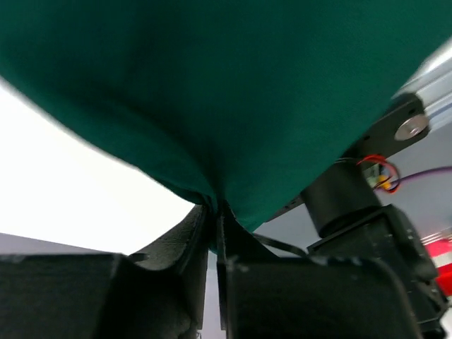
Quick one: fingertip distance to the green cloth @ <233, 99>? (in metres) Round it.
0.06 m
